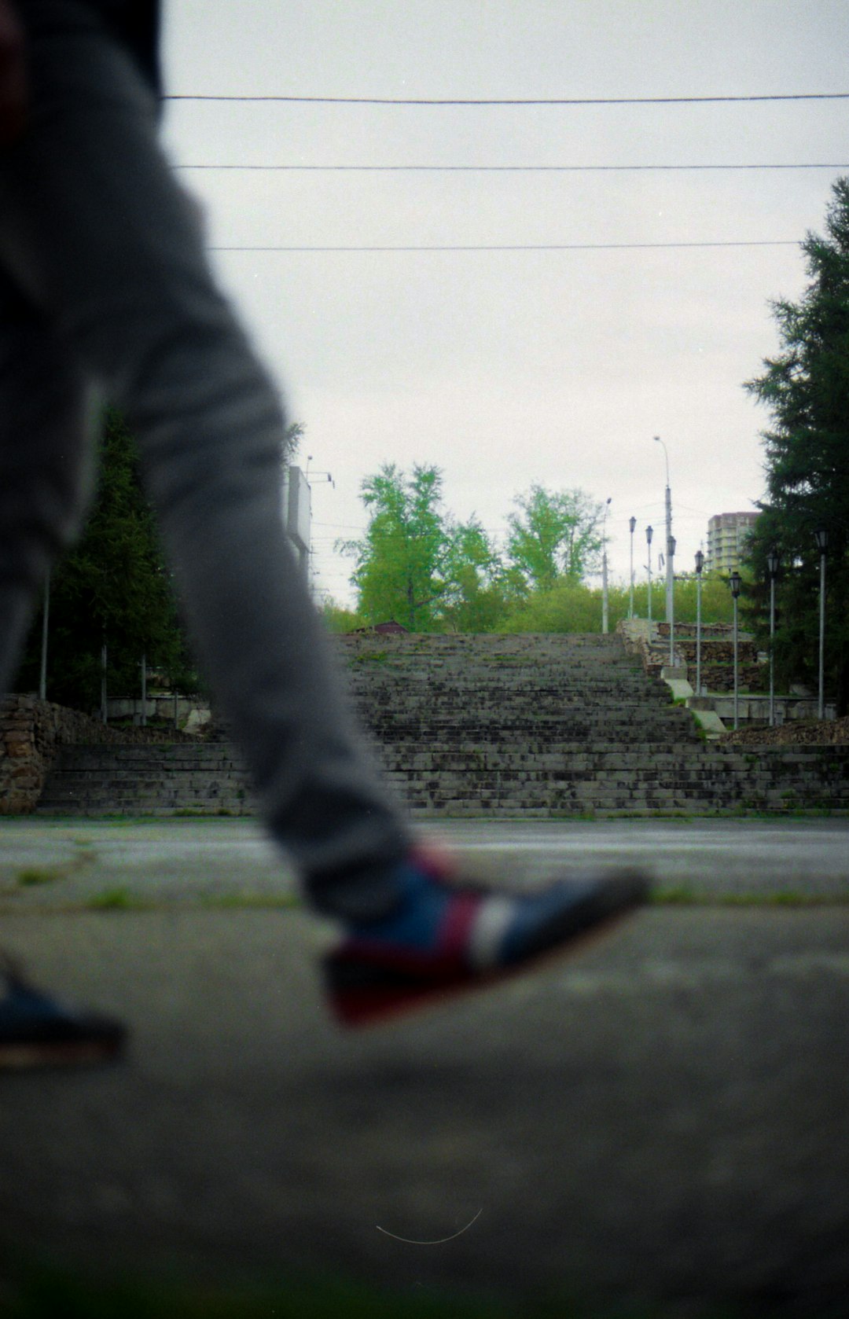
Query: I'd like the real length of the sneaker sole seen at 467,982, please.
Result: 0.28 metres
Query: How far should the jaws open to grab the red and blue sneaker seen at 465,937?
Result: 0.11 metres
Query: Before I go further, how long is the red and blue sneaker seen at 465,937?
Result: 0.28 metres
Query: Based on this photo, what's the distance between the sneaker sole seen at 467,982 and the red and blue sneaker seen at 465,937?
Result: 0.04 metres
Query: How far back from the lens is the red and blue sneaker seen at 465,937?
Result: 1.50 metres
